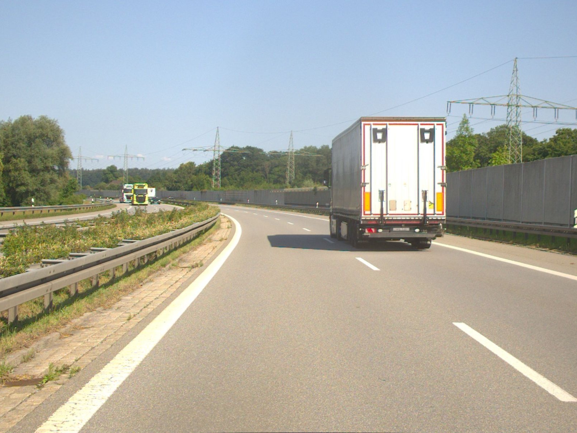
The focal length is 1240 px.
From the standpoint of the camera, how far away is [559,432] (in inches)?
327

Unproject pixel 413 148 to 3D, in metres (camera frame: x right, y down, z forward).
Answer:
(3.59, -1.96, 35.63)

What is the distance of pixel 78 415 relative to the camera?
8853mm

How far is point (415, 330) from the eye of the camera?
1470 cm

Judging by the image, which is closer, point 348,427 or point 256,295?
point 348,427

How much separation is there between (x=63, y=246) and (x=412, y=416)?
9.18 metres

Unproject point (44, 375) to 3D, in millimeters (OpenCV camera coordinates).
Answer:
(-2207, 1425, 11222)

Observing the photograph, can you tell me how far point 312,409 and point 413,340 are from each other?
482 cm

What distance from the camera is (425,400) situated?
964 cm

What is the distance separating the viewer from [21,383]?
1077cm

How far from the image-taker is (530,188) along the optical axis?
174 ft

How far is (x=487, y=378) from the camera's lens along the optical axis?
35.9 ft

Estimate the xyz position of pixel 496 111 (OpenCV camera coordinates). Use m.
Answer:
(5.98, -3.01, 35.54)

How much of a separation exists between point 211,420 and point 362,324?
6.80 meters

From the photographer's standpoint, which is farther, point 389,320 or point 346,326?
point 389,320

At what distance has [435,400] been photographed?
31.9ft

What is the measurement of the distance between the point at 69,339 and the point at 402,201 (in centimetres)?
2248

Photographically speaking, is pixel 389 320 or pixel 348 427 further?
pixel 389 320

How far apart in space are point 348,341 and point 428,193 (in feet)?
73.8

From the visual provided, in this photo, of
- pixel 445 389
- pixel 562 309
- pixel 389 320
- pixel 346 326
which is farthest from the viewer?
pixel 562 309

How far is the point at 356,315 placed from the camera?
54.8 feet

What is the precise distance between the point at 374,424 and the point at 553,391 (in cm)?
224

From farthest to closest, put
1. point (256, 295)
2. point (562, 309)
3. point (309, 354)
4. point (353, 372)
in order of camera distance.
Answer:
point (256, 295), point (562, 309), point (309, 354), point (353, 372)
